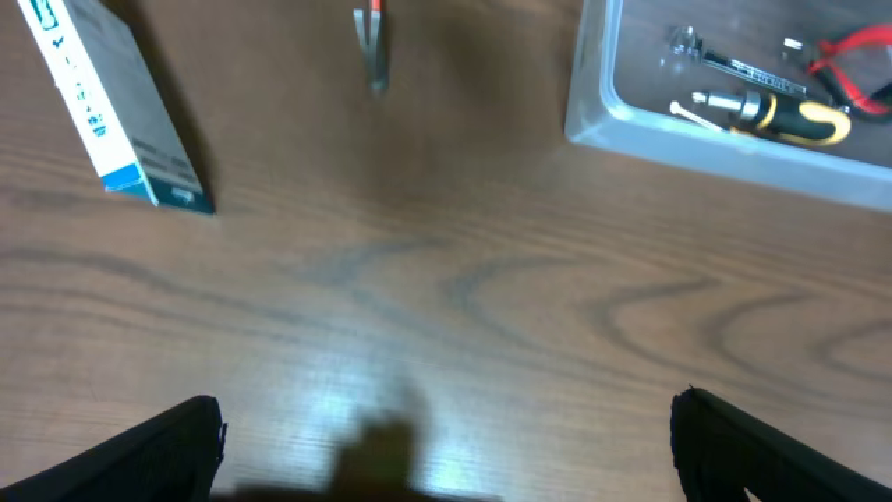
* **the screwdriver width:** 28 mm
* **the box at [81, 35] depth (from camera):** 249 mm
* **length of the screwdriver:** 124 mm
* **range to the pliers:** 372 mm
